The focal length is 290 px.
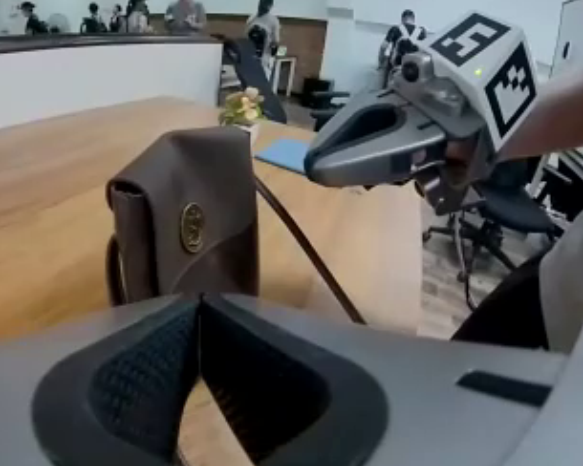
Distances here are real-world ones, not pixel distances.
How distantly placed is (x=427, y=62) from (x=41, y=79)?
93.3 centimetres

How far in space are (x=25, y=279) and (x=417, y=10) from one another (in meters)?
4.812

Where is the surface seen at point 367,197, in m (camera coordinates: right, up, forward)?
(0.161, 0.069, 0.629)

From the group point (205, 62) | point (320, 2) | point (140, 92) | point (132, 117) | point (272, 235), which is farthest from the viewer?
point (320, 2)

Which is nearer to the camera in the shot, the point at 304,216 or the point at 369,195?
the point at 304,216

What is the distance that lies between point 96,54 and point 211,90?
75.7 cm

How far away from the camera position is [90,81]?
2.290 feet

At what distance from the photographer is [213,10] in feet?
12.999

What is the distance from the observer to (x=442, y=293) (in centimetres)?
166.3

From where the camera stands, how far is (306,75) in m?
4.260

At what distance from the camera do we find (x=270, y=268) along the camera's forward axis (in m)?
0.397

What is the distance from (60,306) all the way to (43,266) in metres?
0.070

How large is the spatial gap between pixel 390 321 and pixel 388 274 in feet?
0.283

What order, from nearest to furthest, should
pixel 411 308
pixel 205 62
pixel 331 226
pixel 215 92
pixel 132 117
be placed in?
1. pixel 411 308
2. pixel 331 226
3. pixel 132 117
4. pixel 205 62
5. pixel 215 92

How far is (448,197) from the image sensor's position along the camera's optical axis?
272 millimetres

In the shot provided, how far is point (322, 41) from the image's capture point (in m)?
3.971

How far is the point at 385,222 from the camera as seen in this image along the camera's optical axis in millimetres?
557

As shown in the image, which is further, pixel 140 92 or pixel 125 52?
pixel 140 92

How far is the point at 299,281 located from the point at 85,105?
89.1 cm

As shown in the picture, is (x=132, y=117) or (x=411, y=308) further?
(x=132, y=117)

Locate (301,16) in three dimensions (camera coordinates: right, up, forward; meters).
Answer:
(0.367, 3.320, 3.822)

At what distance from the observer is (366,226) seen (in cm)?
53.4

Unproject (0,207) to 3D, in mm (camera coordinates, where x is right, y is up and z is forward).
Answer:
(-446, 9, 311)
